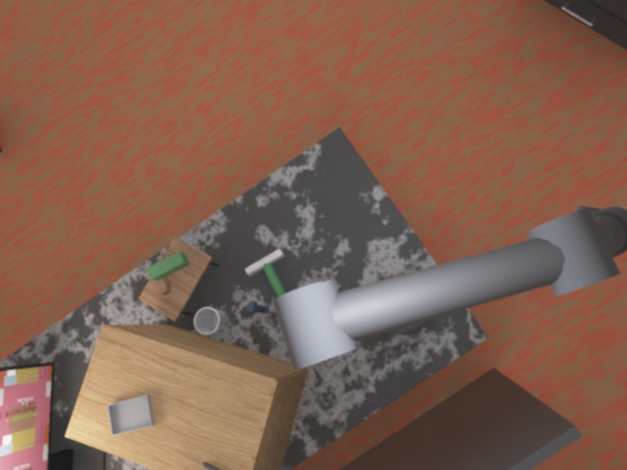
Query: What's the difference between how far the block near (168, 266) is and how far the tray near (130, 415) is from the camera in m? Answer in JSON.
Result: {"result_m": 0.21}
Query: please estimate depth for the spot at (173, 216)
[m] Answer in JSON.
Result: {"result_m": 2.37}
Query: is the spot at (611, 395) more distant from the lens than the cup near (210, 320)
Answer in JSON.
Result: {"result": true}
Query: Distance of the spot at (31, 261) from the lens in m? Answer in JSON.
Result: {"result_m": 2.51}
Query: Who is nearer to the camera, the spot at (373, 188) or the spot at (440, 272)? Answer in JSON.
Result: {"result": "spot at (440, 272)"}
Query: Tell me the distance between the cup near (210, 320) and the block near (168, 266). [m] Answer in JSON.
Result: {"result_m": 0.19}
Query: The spot at (574, 274) is how far from the camera in m? Answer in JSON.
Result: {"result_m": 0.64}
Query: How far from the camera would you say the spot at (152, 300) is in m? Answer in JSON.
Result: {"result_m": 1.32}
